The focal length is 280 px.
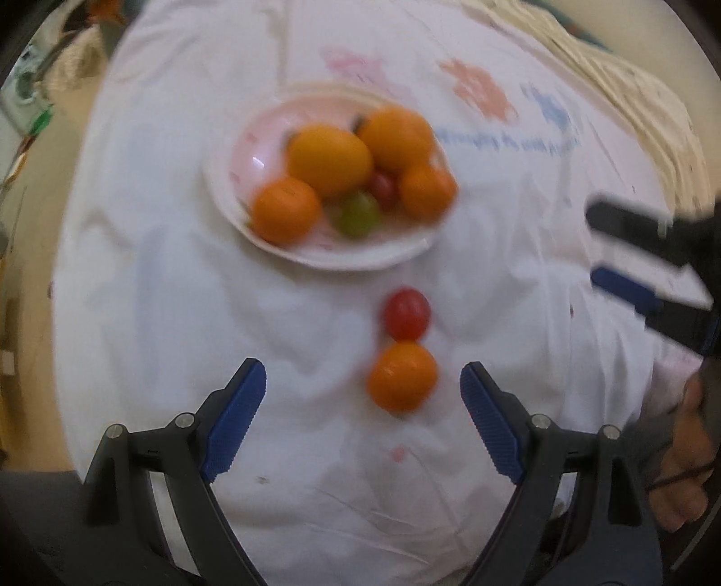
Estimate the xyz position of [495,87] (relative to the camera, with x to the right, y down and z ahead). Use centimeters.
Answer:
(19.9, -30.0, 29.7)

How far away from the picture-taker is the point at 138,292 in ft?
0.450

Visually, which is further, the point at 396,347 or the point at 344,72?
the point at 344,72

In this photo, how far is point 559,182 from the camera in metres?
0.259

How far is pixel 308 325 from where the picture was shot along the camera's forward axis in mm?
172

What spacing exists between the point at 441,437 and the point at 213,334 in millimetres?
159

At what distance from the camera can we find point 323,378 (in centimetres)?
16.5

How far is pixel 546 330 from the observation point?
19.4cm

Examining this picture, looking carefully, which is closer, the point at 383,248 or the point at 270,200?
the point at 270,200

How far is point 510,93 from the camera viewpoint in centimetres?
30.1

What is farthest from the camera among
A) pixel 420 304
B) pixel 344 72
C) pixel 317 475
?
pixel 344 72

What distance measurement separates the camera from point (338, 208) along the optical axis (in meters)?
0.189

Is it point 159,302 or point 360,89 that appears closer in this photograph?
point 159,302

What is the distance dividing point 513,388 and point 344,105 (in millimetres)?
288

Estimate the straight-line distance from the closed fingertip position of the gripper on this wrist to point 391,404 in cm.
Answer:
3.7

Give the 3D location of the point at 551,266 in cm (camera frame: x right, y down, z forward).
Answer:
(18.5, -2.3, 22.5)

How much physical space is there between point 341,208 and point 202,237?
101 mm

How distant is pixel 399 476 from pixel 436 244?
168 mm

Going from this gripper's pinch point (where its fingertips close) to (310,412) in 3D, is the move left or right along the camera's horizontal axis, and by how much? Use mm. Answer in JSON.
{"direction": "left", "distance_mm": 31}

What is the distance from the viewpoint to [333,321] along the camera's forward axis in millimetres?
177

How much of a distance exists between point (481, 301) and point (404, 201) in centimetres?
9.4

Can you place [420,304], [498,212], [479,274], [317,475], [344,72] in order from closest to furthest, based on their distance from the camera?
1. [317,475]
2. [420,304]
3. [479,274]
4. [498,212]
5. [344,72]

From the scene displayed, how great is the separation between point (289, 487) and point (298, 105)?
0.302 m

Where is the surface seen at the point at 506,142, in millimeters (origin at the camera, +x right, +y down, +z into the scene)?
(171, -175, 264)

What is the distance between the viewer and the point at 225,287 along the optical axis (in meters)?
0.163

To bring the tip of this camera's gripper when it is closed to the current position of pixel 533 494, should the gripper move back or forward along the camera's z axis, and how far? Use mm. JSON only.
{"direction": "back", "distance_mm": 90}

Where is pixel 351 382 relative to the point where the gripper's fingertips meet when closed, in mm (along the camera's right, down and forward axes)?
(-7, 23, 38)
